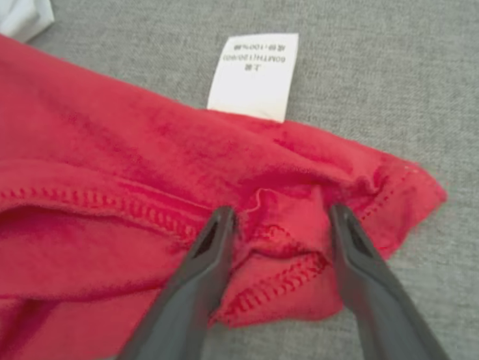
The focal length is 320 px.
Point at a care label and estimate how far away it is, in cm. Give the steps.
Pixel: (254, 75)
Edges: (217, 65), (291, 78)
Apparent size = √((291 - 217)² + (78 - 65)²) = 75 px
Real size ≈ 2.7 cm
Depth = focal length × real size / apparent size = 320 × 2.7 / 75 = 11.5 cm
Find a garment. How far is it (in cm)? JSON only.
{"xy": [49, 171], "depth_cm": 9.9}
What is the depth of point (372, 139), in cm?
10.6
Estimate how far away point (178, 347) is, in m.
0.06
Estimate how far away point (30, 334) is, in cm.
8.8
